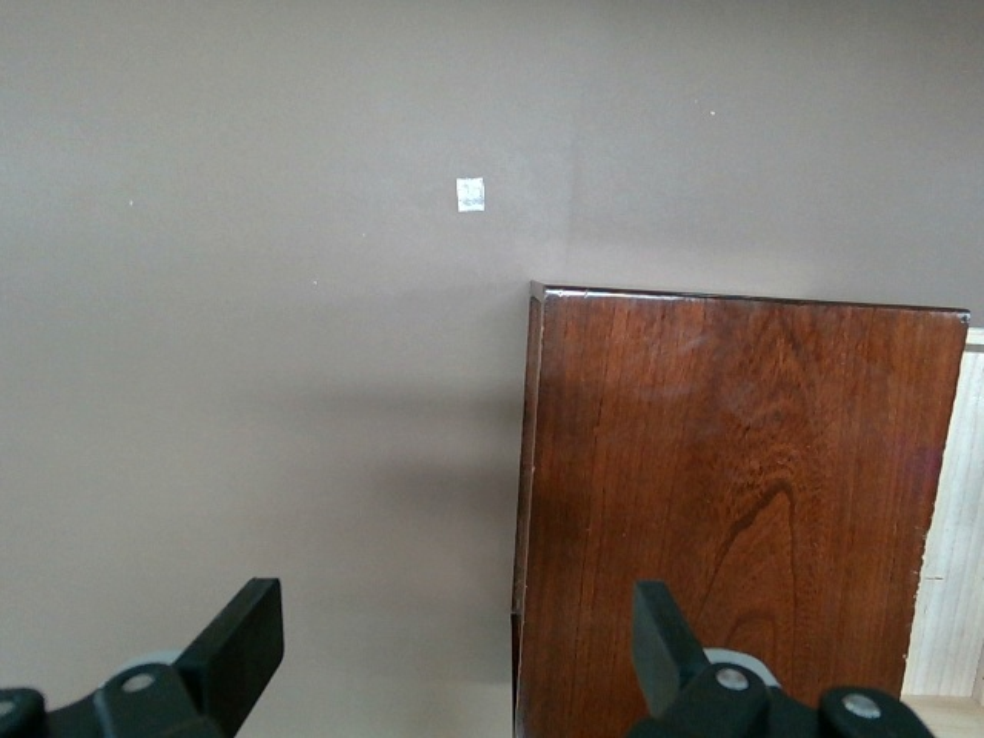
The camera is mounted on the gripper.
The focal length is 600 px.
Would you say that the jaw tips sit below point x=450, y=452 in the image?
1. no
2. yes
2.
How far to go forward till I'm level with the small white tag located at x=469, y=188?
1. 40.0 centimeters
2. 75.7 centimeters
1.
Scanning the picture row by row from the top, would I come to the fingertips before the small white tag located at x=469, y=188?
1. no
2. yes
1.
